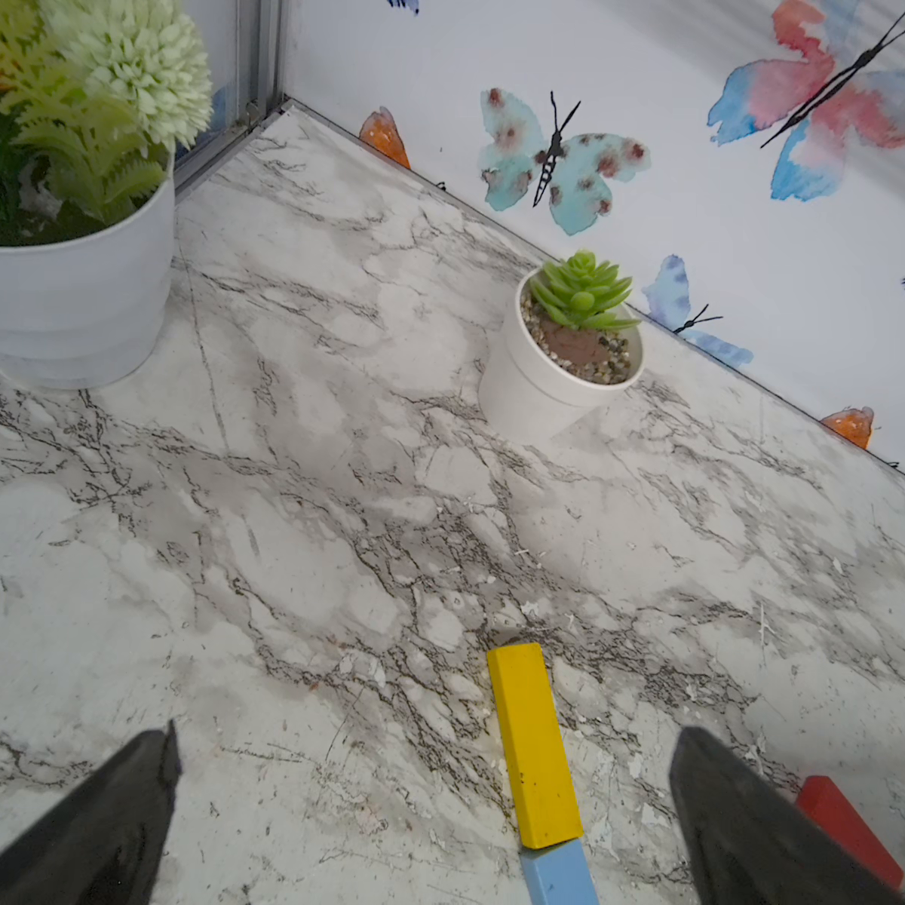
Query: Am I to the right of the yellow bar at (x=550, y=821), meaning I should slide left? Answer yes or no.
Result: No.
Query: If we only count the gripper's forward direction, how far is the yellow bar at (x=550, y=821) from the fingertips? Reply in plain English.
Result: The forward distance from the fingertips along the approach axis to the yellow bar at (x=550, y=821) is 3.6 inches.
